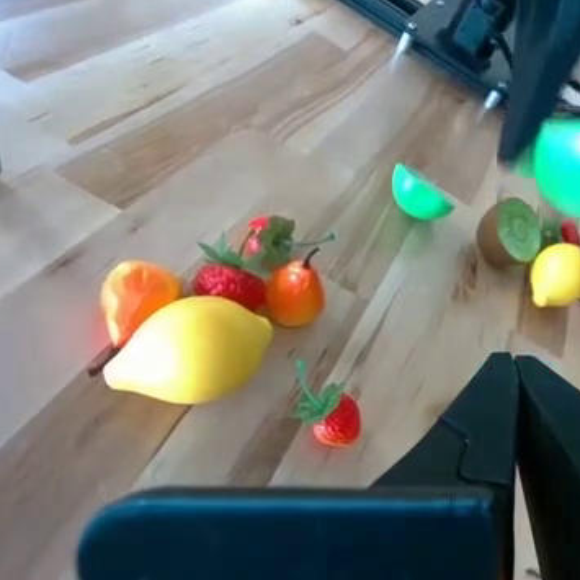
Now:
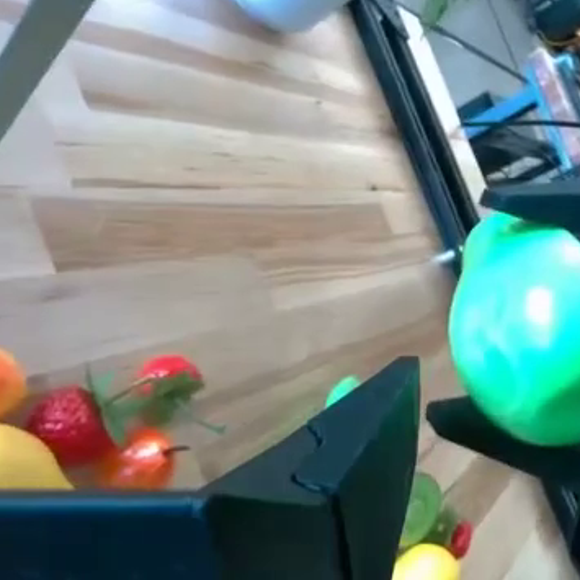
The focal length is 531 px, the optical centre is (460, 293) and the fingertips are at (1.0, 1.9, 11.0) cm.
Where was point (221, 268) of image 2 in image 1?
[237, 146]
